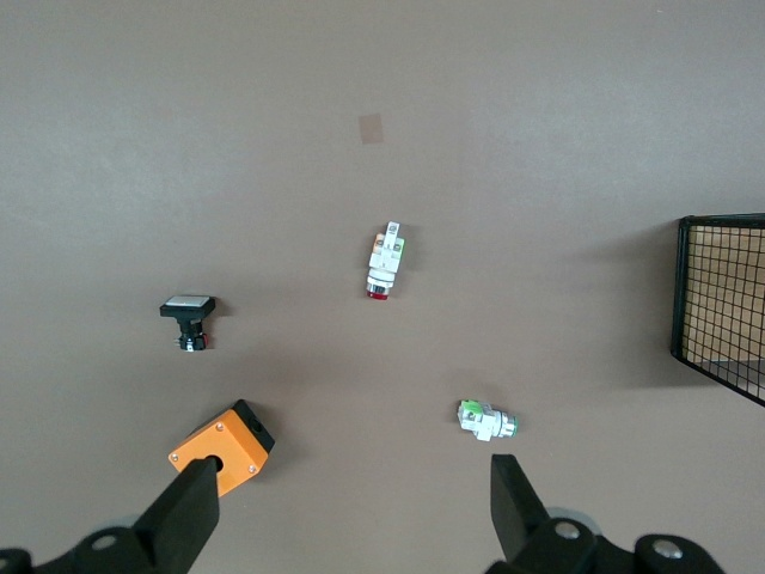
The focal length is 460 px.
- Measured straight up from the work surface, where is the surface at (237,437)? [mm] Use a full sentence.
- The surface at (237,437) is 61 mm above the work surface.
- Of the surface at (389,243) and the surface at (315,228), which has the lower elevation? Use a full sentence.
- The one that's lower is the surface at (315,228).
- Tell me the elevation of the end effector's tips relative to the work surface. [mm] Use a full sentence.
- To bring its tips level with the work surface, the hand must descend 360 mm.
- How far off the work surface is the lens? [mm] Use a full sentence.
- The lens's height over the work surface is 509 mm.
